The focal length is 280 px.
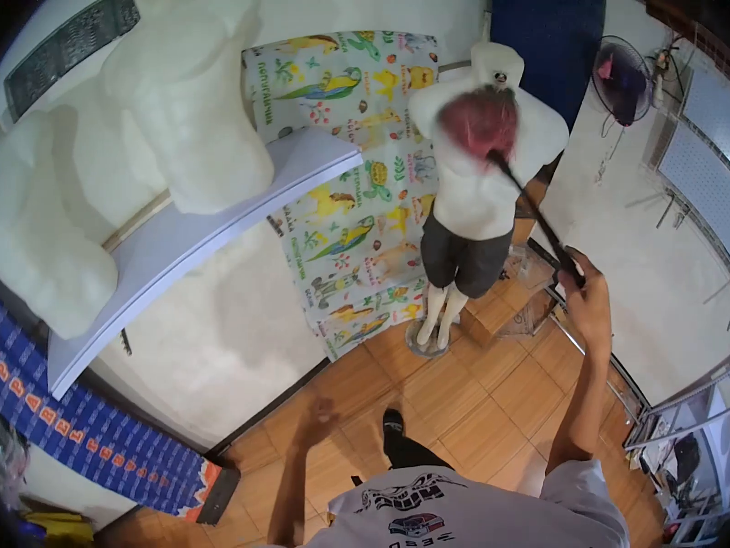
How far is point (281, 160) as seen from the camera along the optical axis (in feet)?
2.323

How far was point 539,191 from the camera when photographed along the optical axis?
58.72 inches

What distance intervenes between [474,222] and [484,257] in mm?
246

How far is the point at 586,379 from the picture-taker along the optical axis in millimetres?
280

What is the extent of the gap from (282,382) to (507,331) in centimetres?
139.0

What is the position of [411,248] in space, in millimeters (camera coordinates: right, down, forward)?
(246, -134, 1459)

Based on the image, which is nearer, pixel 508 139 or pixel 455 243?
pixel 508 139

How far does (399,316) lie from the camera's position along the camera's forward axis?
1658 mm

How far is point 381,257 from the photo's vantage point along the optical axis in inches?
55.15

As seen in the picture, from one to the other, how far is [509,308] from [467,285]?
558mm

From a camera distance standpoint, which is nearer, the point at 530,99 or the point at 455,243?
the point at 530,99

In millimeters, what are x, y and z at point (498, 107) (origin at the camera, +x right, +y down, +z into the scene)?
(303, -384, 504)

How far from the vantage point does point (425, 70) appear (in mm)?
996

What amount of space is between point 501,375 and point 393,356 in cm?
67.8

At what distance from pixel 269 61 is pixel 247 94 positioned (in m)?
0.128

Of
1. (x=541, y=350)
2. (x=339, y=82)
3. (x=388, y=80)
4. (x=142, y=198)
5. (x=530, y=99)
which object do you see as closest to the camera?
(x=530, y=99)

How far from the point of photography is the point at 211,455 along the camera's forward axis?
42.87 inches

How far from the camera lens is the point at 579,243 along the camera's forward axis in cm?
132.8

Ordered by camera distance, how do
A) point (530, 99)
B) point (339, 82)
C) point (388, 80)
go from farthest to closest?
point (388, 80) → point (339, 82) → point (530, 99)

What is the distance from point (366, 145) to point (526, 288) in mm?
1279

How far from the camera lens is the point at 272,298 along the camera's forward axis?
114.3cm

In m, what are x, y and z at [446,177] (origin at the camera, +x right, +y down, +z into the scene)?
(0.211, -0.252, 0.677)
